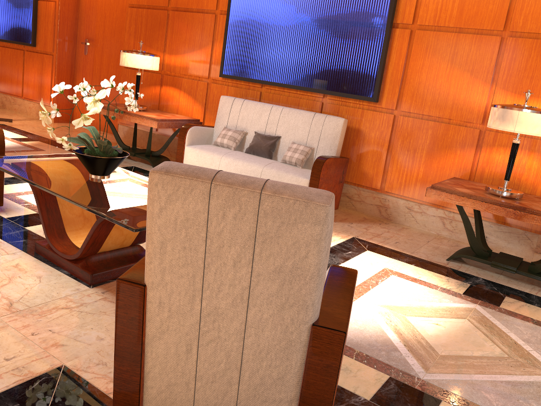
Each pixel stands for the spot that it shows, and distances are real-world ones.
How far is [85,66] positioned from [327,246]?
7.53 meters

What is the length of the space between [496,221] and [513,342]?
1872mm

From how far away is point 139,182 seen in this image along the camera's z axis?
3126mm

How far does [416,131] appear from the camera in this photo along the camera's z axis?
188 inches

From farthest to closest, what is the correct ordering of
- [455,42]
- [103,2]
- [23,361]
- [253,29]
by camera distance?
1. [103,2]
2. [253,29]
3. [455,42]
4. [23,361]

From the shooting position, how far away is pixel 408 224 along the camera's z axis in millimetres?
4988

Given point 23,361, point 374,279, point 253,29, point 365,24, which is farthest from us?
point 253,29

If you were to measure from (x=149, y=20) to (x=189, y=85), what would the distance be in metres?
1.09

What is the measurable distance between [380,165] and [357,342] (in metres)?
2.72

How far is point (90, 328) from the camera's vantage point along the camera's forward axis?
7.77 ft

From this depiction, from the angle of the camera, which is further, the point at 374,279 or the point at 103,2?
the point at 103,2

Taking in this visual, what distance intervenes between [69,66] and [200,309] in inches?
295

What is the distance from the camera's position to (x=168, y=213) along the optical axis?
1.48 m

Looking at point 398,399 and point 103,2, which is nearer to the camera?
point 398,399

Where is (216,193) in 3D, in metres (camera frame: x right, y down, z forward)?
(-0.15, -0.03, 1.42)

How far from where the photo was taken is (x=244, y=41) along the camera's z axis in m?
5.66

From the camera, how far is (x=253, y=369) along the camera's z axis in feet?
5.24

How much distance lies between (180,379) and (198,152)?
3.87m

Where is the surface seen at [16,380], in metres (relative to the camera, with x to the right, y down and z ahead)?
(-0.96, 0.67, 1.94)

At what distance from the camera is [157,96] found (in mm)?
6601

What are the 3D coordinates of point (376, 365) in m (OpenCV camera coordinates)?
(0.50, 0.76, 2.42)

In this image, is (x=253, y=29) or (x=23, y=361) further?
(x=253, y=29)

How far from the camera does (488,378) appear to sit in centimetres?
245
